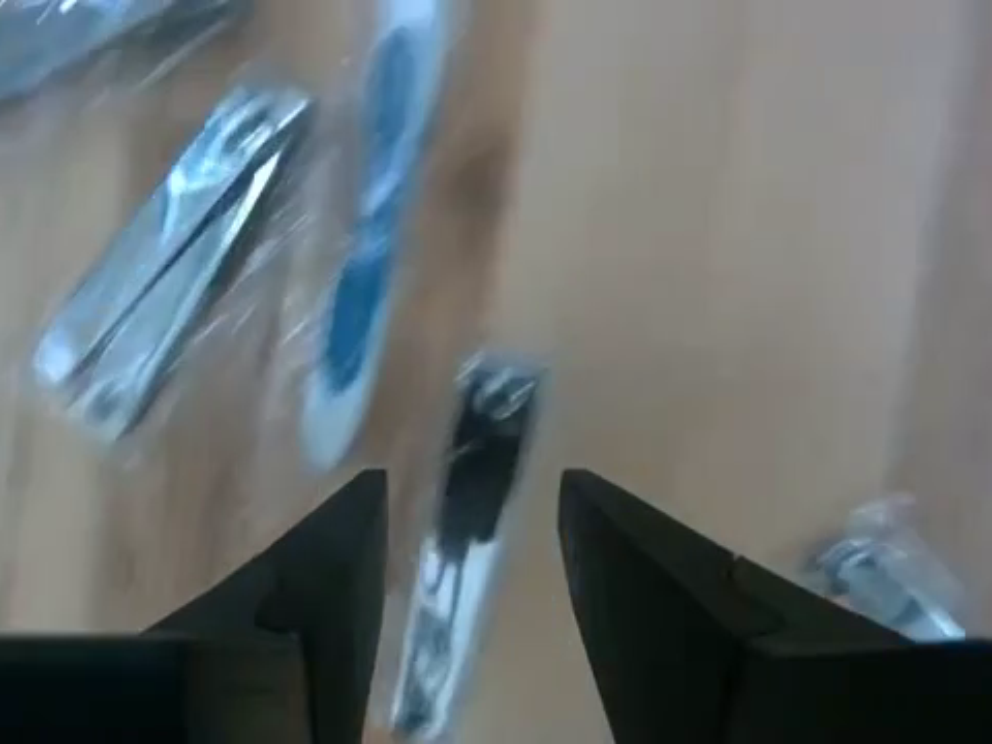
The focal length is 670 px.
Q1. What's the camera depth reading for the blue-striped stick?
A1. roughly 139 millimeters

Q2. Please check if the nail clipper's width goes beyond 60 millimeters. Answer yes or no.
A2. no

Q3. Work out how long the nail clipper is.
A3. roughly 82 millimeters

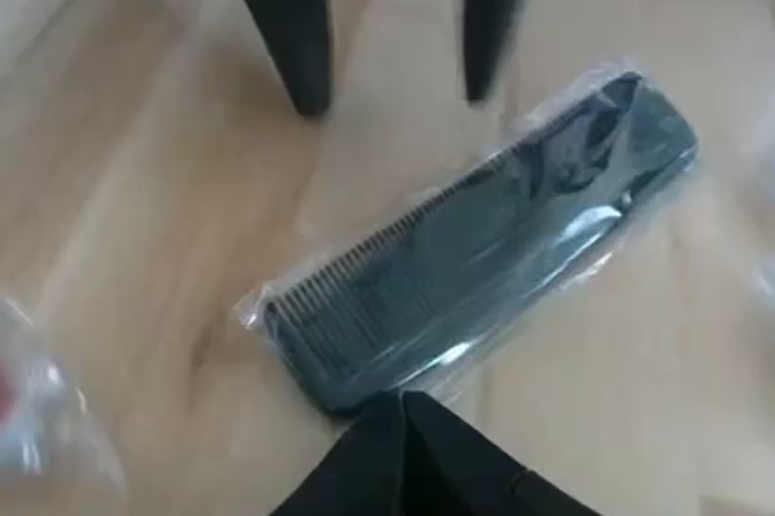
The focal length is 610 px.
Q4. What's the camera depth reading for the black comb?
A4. roughly 126 millimeters

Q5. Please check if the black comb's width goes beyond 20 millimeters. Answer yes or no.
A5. yes

